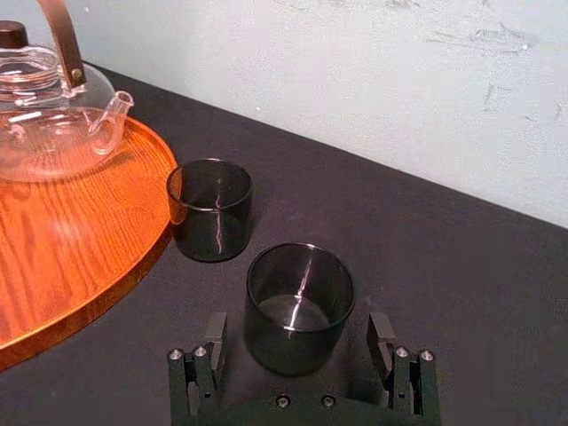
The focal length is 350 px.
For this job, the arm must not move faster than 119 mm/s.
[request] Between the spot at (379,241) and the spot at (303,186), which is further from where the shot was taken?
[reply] The spot at (303,186)
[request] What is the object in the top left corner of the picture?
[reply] a clear glass teapot
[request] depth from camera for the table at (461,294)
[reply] 28.5 centimeters
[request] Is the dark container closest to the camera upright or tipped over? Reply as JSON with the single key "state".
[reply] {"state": "upright"}
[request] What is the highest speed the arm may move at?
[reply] The arm may move at up to 119 mm/s.
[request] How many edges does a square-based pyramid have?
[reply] eight edges
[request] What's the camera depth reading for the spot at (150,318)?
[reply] 24.1 centimeters
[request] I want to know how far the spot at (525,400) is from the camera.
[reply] 22.5 centimeters
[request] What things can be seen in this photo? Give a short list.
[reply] teapot, round tray, two dark cups, gripper jaws, dark tabletop, wall
